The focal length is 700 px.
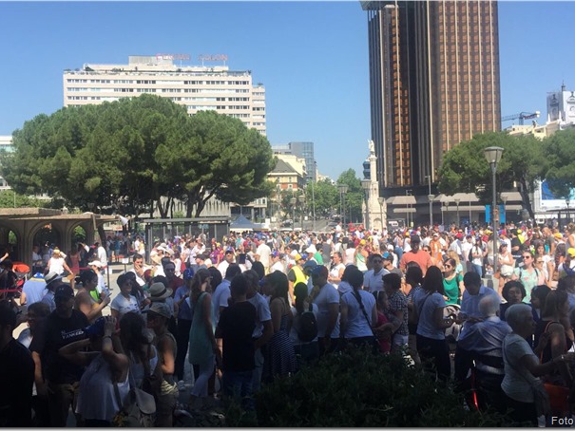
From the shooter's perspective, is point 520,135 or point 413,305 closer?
point 413,305

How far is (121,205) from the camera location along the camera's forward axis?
4657cm

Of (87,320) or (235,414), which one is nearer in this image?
(235,414)

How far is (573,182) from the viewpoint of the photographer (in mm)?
54095

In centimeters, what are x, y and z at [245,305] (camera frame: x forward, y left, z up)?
(611, 36, -78)

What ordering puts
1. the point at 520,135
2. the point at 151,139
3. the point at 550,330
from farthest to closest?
the point at 520,135
the point at 151,139
the point at 550,330

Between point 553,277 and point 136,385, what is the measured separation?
8513 millimetres

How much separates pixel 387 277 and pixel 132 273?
2954mm

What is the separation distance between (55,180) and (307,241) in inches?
942

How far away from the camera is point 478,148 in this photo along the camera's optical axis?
215 ft

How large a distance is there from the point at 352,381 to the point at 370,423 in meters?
0.54

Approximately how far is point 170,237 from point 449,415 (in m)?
27.5

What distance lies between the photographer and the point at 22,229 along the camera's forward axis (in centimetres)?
2226

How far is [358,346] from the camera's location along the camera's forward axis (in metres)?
6.20

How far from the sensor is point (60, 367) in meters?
5.32

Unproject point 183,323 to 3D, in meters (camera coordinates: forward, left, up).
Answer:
(8.18, 1.21, -1.26)

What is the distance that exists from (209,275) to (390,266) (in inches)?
154

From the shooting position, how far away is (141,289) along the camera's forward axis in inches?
372

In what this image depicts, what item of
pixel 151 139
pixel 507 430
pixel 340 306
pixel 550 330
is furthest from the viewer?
pixel 151 139

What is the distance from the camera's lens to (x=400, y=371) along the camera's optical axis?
487cm

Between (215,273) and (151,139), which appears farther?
(151,139)

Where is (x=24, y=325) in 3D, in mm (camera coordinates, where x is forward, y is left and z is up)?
(12894, 4883, -2036)

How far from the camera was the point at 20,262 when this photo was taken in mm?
22260
